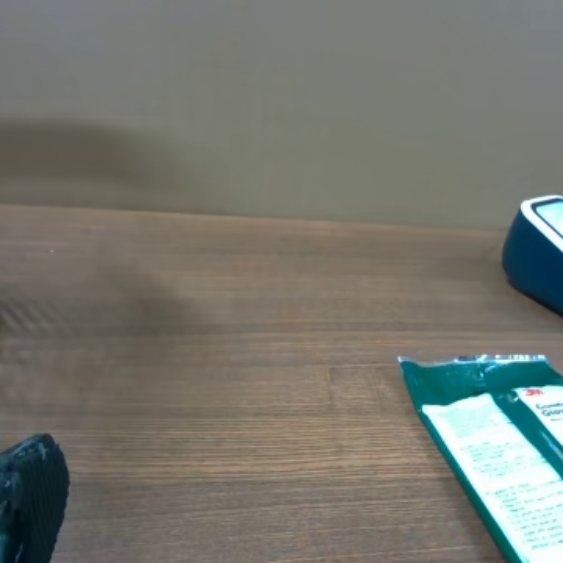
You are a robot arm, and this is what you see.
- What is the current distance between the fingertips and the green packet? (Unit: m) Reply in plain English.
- Straight-line range from the fingertips to the green packet: 0.270 metres.
